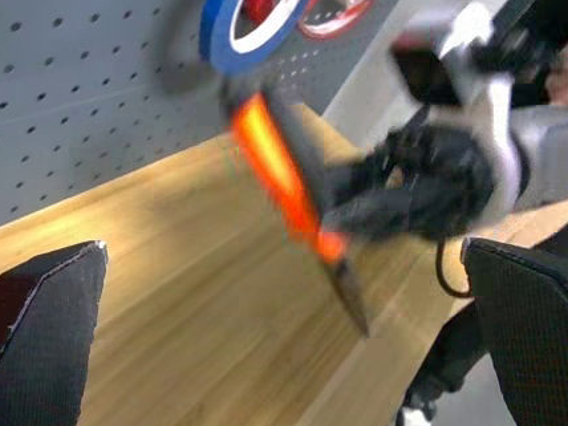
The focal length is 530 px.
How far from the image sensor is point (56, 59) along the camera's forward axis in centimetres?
28.5

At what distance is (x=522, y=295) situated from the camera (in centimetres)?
8.8

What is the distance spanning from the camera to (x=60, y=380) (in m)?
0.077

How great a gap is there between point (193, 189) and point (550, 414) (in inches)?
16.23

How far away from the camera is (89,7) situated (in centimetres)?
27.9

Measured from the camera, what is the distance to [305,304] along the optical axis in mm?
442

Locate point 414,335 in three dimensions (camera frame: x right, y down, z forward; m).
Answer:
(0.116, 0.111, 0.481)

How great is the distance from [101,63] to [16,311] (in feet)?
0.933

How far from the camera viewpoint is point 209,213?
46.0 centimetres

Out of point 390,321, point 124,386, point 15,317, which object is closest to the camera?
point 15,317

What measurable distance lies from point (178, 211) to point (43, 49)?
0.194 m

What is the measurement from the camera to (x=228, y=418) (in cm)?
33.9

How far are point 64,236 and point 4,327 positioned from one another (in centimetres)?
32.9

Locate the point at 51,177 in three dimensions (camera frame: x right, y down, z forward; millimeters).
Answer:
(-167, -25, 359)

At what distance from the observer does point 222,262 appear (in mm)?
429

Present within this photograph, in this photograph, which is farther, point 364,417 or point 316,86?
point 316,86

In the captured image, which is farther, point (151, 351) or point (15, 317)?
point (151, 351)

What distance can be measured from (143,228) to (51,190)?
0.077 metres

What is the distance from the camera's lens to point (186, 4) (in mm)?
344

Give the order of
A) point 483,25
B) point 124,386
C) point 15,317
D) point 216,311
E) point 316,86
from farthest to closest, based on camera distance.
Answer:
point 316,86
point 216,311
point 124,386
point 483,25
point 15,317

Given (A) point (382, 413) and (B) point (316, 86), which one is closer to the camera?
(A) point (382, 413)

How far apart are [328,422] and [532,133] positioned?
0.768 feet

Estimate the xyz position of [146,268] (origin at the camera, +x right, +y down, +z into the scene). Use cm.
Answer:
(-10.4, 4.2, 38.6)
